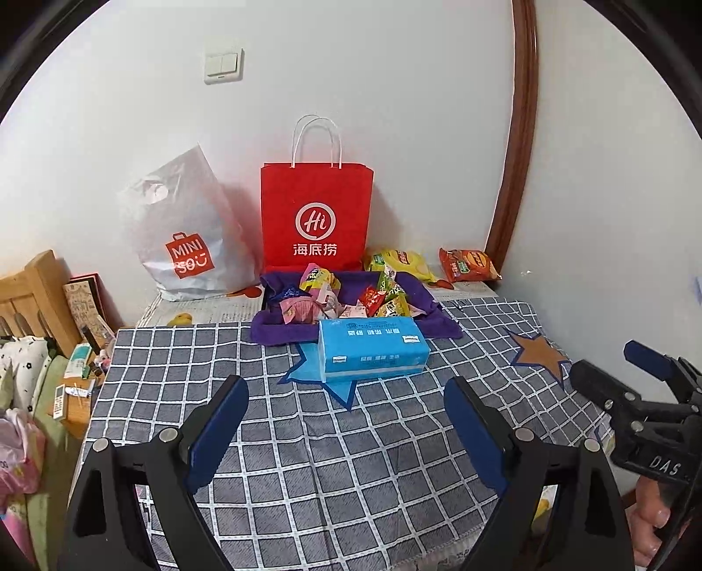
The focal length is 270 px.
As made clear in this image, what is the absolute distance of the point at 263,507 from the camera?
0.702 feet

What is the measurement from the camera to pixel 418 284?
23.44 inches

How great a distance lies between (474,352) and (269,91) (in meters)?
0.682

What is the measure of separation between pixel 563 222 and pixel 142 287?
118.0cm

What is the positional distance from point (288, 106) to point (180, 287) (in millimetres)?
462

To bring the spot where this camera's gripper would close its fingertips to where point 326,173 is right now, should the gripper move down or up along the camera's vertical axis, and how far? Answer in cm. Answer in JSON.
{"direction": "up", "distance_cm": 29.3}

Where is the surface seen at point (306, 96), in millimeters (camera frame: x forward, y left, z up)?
(460, 87, 459)

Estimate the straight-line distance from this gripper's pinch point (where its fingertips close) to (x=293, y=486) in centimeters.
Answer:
20.1

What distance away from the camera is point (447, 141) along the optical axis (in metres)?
0.575

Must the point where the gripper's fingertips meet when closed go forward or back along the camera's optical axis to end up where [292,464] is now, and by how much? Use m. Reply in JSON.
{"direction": "forward", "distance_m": 0.130}

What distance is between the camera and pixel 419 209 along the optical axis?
26.82 inches

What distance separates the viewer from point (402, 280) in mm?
617

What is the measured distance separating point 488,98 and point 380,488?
889 mm

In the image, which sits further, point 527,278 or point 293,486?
point 527,278

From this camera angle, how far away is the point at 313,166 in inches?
20.16

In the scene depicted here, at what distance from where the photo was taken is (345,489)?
24.3 cm

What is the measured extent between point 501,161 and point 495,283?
0.404 metres

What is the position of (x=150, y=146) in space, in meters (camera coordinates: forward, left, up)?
(0.426, 0.460, 0.374)

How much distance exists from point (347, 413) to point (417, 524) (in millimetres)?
171

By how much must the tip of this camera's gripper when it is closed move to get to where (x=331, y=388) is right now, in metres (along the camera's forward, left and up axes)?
(0.241, 0.020, -0.083)

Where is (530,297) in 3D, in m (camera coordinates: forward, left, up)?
(0.655, -0.538, 0.021)

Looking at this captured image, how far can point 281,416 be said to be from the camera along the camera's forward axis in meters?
0.321

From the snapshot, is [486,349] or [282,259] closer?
[486,349]

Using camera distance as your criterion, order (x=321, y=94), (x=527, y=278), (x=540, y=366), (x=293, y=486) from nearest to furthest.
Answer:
(x=293, y=486)
(x=540, y=366)
(x=321, y=94)
(x=527, y=278)

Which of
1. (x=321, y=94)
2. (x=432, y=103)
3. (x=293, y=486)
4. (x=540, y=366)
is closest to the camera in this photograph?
(x=293, y=486)

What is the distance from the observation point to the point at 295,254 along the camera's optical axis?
578 mm

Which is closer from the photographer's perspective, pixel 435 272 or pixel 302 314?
pixel 302 314
